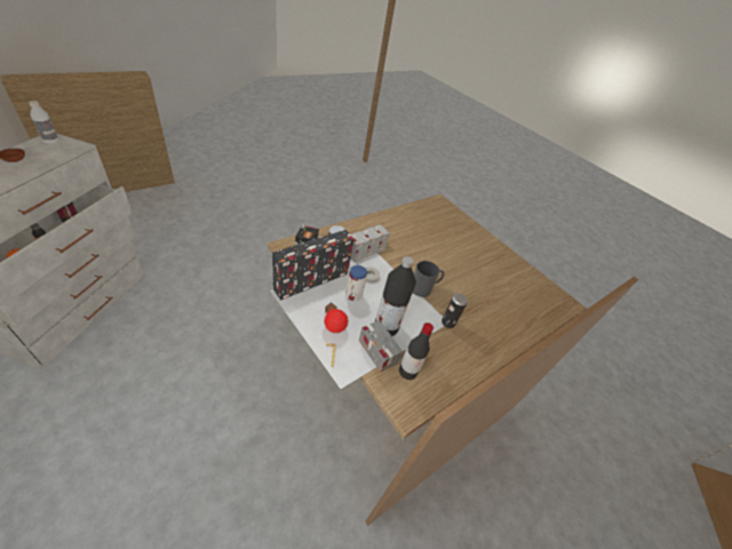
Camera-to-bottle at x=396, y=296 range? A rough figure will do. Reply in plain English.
108 centimeters or so.

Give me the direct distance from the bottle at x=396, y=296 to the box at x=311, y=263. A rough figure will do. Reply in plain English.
Approximately 32 centimeters.

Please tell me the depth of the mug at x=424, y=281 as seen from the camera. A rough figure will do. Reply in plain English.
Close to 131 centimeters.

